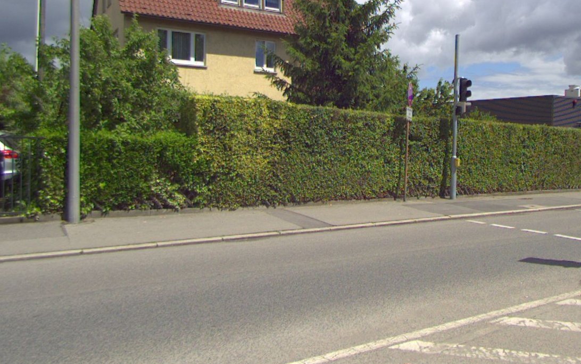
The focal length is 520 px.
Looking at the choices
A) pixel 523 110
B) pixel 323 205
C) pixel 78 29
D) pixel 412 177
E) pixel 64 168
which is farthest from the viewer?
pixel 523 110

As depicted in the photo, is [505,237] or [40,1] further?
[40,1]

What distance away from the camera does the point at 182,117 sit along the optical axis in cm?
1081

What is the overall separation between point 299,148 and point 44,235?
17.3 ft

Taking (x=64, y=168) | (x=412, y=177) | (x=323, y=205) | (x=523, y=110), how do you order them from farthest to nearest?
(x=523, y=110), (x=412, y=177), (x=323, y=205), (x=64, y=168)

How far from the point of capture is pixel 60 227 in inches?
343

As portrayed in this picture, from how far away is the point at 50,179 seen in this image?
9.36 metres

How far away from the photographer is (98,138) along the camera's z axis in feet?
31.4

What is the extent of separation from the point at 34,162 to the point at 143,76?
101 inches

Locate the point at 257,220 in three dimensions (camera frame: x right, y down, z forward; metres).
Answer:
(-0.56, 0.65, 9.60)

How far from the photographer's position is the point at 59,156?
9.40 metres

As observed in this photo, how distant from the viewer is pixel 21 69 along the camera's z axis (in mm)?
9729

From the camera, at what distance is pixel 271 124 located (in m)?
11.1

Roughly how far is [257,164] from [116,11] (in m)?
15.0

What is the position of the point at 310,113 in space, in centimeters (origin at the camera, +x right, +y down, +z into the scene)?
(45, -145, 1153)

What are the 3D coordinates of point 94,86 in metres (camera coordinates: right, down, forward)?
(-3.45, -1.65, 9.65)

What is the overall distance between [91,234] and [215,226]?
6.19 ft

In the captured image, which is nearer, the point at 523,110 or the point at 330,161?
the point at 330,161

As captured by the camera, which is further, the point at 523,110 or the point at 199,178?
the point at 523,110

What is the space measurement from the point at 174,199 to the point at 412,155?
20.0 ft

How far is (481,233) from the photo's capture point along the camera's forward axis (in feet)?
27.6

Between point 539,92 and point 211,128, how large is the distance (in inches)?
986

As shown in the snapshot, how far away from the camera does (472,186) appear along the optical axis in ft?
47.7
